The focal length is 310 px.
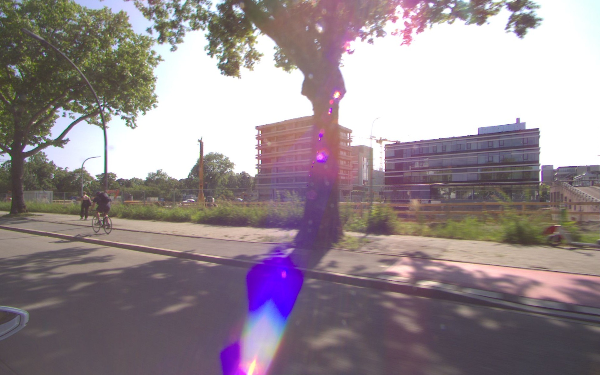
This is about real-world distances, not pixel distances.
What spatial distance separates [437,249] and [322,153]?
3956 mm

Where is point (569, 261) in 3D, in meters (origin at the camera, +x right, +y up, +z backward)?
(5.87, -1.43, -6.69)

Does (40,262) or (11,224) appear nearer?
(40,262)

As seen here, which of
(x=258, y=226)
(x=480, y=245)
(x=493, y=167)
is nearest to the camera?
(x=480, y=245)

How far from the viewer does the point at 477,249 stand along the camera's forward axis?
812 cm

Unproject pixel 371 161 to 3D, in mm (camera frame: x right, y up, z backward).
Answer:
(2923, 1275, -12606)

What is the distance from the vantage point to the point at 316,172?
29.4 feet

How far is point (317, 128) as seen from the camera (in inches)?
349

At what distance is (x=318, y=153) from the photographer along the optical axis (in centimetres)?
892

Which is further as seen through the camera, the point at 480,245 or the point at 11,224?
the point at 11,224

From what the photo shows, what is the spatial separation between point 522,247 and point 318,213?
5.64m

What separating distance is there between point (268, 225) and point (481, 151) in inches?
3190

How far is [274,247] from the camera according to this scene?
8.64 metres

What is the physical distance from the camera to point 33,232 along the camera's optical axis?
45.7ft

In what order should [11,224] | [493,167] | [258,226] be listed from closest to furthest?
[258,226] → [11,224] → [493,167]

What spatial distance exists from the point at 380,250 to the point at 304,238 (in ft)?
7.18

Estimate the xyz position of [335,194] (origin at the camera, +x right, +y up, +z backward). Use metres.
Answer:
(1.01, -0.05, -8.95)

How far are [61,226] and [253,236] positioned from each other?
11216 mm

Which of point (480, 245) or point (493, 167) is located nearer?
point (480, 245)

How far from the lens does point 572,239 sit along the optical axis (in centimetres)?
830

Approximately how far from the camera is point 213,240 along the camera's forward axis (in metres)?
10.3

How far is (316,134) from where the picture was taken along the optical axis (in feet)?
29.4

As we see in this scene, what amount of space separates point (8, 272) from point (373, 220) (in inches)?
411
